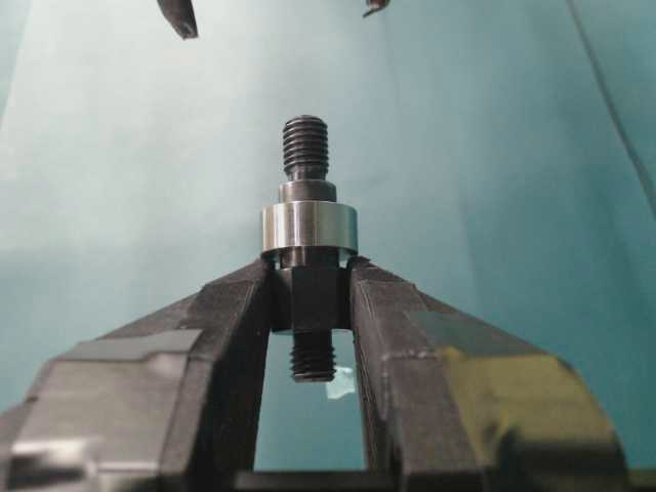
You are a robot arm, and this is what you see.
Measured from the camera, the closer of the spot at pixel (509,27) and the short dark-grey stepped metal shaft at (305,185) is the short dark-grey stepped metal shaft at (305,185).
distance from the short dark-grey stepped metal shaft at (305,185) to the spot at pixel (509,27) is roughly 0.262 m
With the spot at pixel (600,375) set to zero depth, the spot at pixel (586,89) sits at 0.076 m.
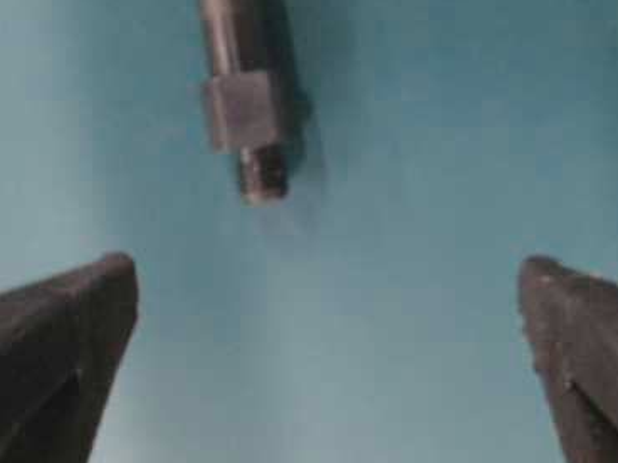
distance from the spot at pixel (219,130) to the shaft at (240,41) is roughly 0.018 m
